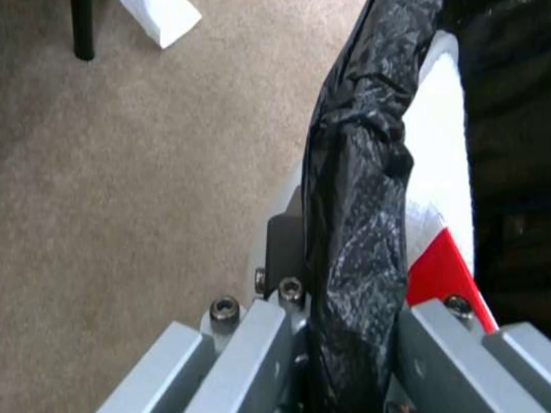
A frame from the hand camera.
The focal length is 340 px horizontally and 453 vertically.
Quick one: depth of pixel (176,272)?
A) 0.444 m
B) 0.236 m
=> A)
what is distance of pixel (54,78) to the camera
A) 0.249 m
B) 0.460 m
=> B)
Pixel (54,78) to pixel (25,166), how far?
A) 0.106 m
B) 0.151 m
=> A)
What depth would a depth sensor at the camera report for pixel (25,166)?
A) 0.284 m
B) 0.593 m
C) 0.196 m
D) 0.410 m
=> D)
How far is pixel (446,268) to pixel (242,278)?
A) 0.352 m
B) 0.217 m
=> A)
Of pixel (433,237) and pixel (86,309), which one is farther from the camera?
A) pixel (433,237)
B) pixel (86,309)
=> B)
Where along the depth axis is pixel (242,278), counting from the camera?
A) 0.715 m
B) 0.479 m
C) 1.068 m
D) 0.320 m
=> B)
